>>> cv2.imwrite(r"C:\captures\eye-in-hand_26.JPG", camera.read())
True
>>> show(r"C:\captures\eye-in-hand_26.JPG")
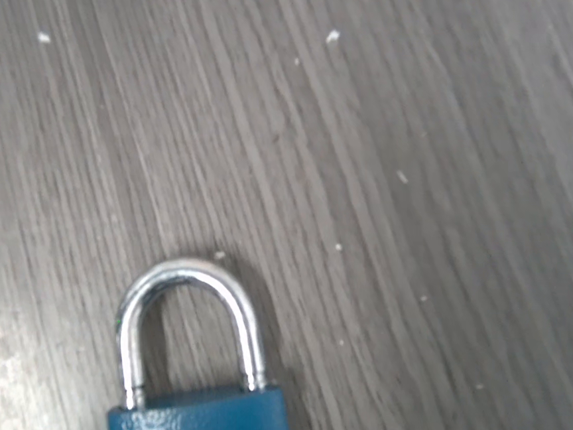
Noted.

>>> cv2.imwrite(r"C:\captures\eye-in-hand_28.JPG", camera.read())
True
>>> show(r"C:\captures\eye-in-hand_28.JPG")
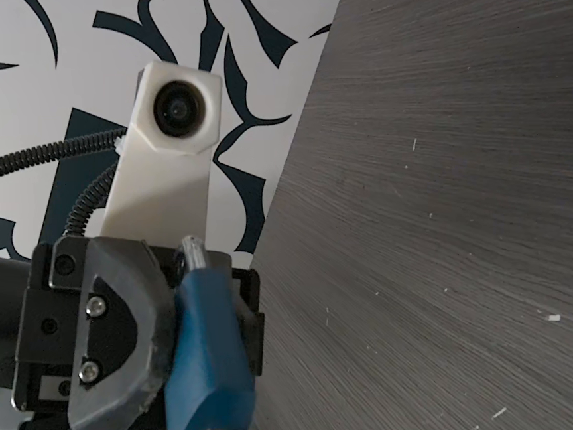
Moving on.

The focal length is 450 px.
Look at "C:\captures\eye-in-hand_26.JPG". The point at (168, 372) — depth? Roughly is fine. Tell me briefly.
Roughly 0.10 m.
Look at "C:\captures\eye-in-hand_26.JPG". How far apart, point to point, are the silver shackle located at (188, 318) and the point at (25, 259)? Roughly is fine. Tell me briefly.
The distance is about 0.04 m.
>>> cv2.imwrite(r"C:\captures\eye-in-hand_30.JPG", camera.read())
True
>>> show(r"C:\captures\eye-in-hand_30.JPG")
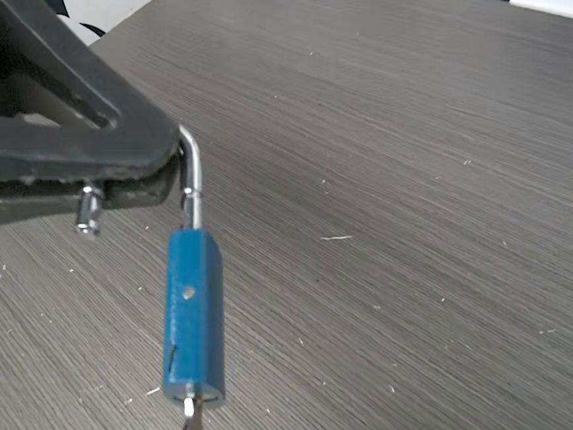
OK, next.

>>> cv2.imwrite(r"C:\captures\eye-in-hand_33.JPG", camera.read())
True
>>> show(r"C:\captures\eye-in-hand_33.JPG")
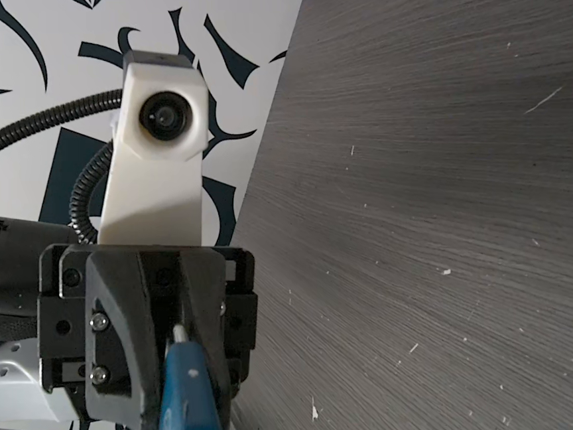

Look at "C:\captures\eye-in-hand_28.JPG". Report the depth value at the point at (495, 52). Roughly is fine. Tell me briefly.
0.35 m.
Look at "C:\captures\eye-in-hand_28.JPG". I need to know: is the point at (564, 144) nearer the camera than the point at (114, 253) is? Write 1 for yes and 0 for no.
0
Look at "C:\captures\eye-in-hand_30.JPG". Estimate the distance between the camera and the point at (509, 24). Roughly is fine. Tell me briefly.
I'd say 0.50 m.
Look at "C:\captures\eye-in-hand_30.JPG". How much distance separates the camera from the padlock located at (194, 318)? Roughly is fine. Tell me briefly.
Its depth is about 0.09 m.
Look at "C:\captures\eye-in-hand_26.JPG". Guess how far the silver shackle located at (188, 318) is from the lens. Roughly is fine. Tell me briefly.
0.10 m.
